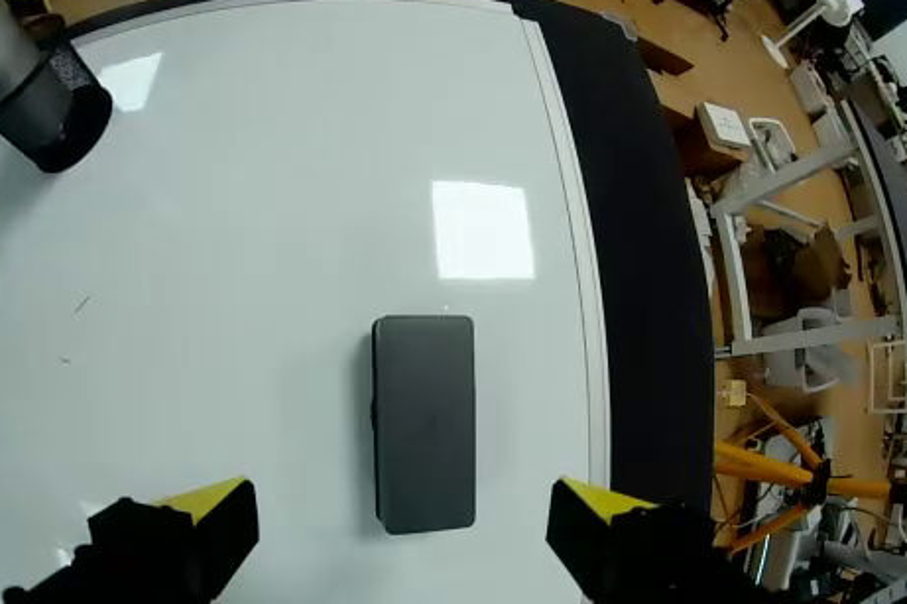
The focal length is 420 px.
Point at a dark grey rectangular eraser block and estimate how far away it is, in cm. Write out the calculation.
Position in the image: (423, 355)
Edges: (374, 425), (474, 423)
Size in pixels = sqrt((474 - 374)^2 + (425 - 423)^2) = 100 px
True size: about 4.7 cm
Distance = focal length * true size / size in pixels = 420 * 4.7 / 100 = 19.7 cm
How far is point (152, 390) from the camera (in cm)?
21.7
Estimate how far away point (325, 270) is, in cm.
23.6
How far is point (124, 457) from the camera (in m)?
0.21
